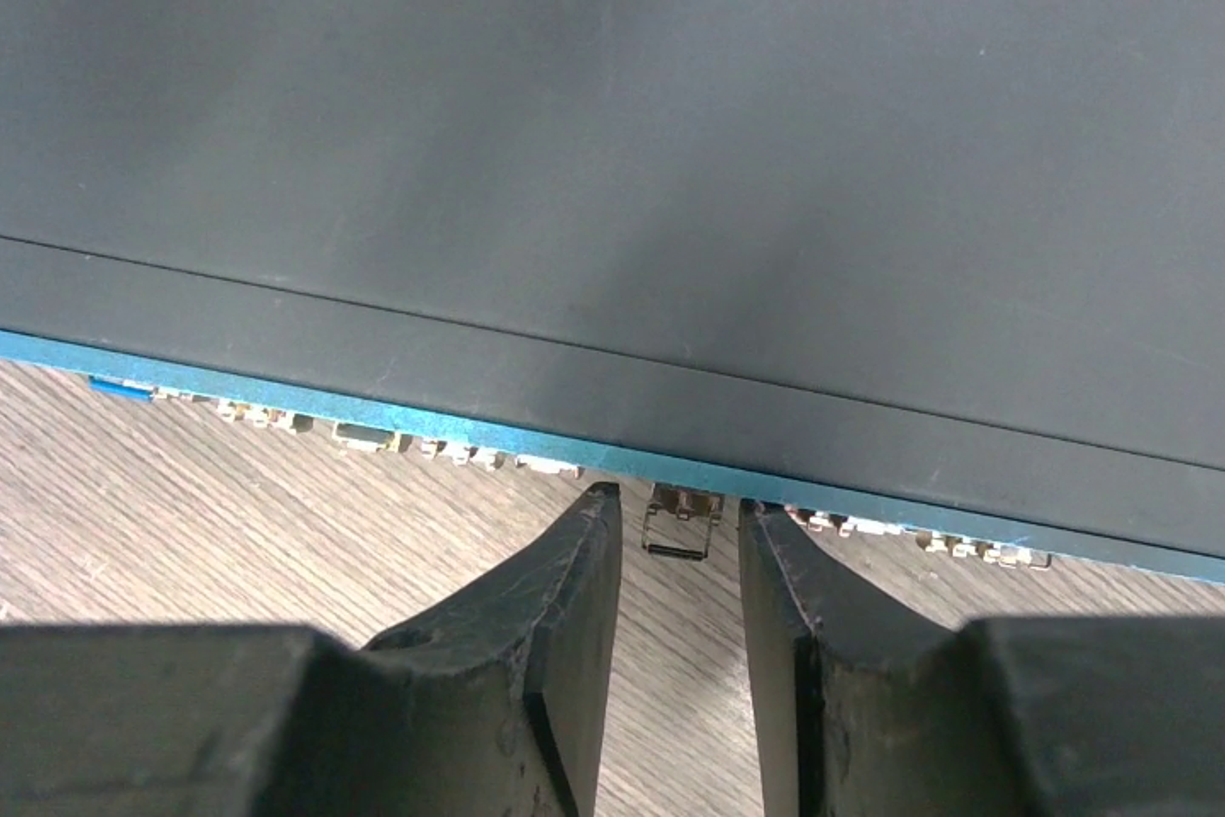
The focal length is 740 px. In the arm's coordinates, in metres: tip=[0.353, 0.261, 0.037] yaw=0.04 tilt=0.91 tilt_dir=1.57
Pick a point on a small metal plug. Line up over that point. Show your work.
Small metal plug: at (674, 531)
Going straight down, the gripper lands at: (677, 506)
Error right in the picture ~ -0.001 m
Error up in the picture ~ -0.005 m
Picture right, in the arm's axes = (cos(yaw), sin(yaw)) = (cos(0.04), sin(0.04)) = (0.999, 0.040)
Picture up, in the arm's axes = (-sin(yaw), cos(yaw)) = (-0.040, 0.999)
Move = error right * picture right + error up * picture up = -0.001 * (0.999, 0.040) + (-0.005) * (-0.040, 0.999) = (-0.001, -0.005) m
Goal = tip + move = (0.353, 0.261) + (-0.001, -0.005) = (0.352, 0.256) m
Distance to move = sqrt((-0.001)**2 + (-0.005)**2) = 0.005 m
Lined up before moving (within 0.02 m)? 0.005 < 0.02, so yes
